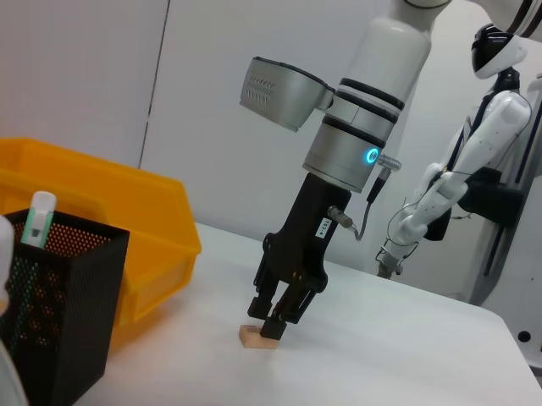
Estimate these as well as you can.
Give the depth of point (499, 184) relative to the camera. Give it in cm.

185.3 cm or so.

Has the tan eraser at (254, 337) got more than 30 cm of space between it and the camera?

Yes.

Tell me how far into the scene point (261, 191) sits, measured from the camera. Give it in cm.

Roughly 81.2 cm from the viewpoint.

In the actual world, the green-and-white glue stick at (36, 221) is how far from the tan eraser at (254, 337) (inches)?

Around 8.4 in.

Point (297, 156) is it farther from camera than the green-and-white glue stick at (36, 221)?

Yes.

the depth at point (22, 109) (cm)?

About 81.7 cm.

